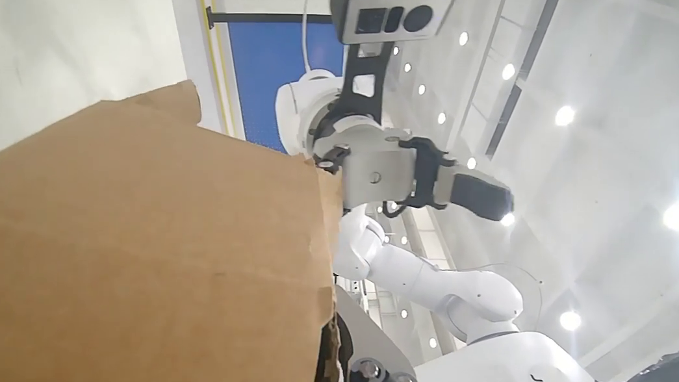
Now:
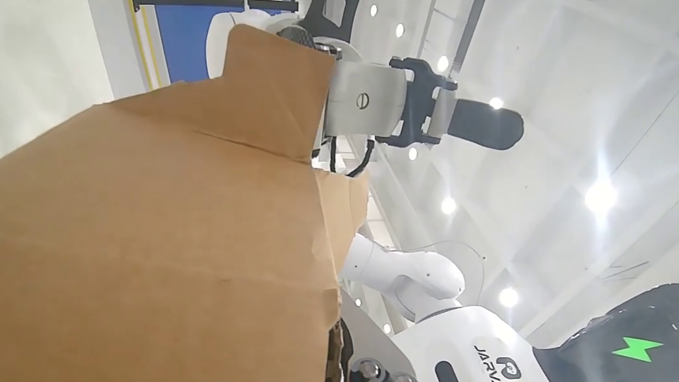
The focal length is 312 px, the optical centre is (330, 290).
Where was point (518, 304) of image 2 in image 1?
[581, 328]
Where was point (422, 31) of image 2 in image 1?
[487, 39]
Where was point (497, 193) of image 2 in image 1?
[563, 207]
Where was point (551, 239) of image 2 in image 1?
[622, 260]
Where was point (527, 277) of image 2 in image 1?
[592, 300]
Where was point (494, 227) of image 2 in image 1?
[557, 243]
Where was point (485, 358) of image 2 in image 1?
out of view
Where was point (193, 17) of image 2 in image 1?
[262, 33]
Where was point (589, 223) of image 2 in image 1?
[666, 244]
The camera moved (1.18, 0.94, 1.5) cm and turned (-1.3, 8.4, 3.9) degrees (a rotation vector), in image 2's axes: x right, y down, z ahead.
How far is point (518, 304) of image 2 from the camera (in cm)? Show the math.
Same point in image 1: (581, 328)
Lens distortion: too large to triangulate
Estimated depth: about 437.3 cm
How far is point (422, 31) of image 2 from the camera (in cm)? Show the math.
Same point in image 1: (487, 39)
Lens distortion: too large to triangulate
Estimated depth: about 503.4 cm
